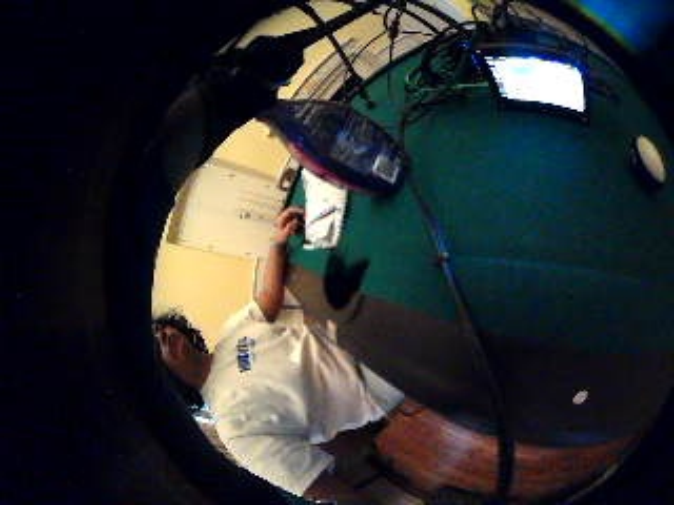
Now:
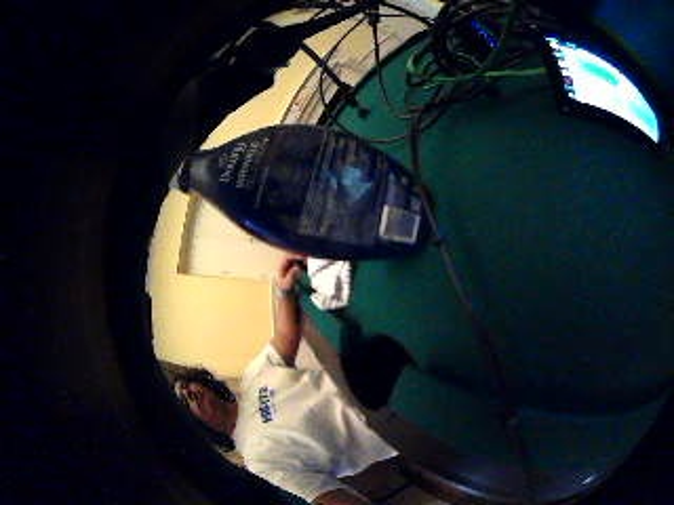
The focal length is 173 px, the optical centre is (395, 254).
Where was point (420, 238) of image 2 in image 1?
[397, 182]
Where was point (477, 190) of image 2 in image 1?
[437, 155]
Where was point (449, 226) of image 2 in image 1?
[418, 176]
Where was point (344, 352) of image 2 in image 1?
[328, 275]
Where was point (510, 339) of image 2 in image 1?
[452, 237]
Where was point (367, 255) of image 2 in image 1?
[363, 182]
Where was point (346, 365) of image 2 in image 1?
[328, 281]
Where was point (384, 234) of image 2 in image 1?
[375, 171]
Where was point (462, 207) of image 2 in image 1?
[427, 165]
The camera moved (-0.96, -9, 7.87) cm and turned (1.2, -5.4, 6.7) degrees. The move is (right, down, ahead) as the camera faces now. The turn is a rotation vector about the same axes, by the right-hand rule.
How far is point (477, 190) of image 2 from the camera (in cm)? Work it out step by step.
In image 1: (437, 155)
Lens distortion: too large to triangulate
Depth by eye ≈ 14.2 cm
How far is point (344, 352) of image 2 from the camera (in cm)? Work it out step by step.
In image 1: (328, 275)
Lens distortion: too large to triangulate
Depth by eye ≈ 22.4 cm
